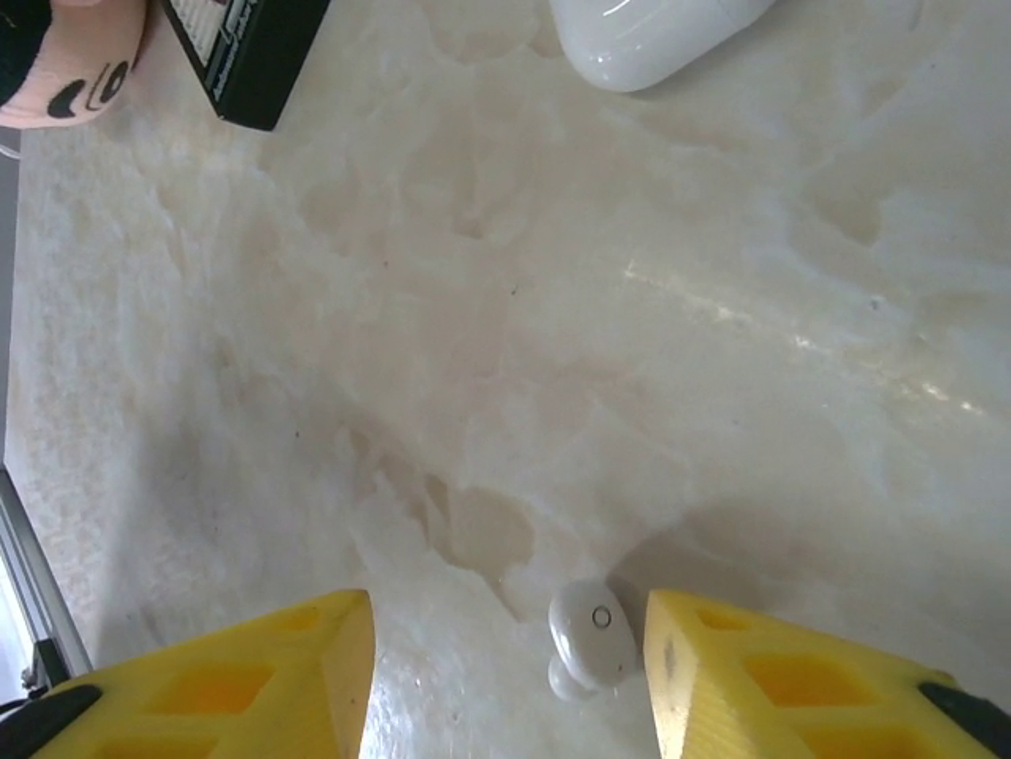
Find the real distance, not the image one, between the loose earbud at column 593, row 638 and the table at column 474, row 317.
8.0 centimeters
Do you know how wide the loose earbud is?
1.6 centimeters
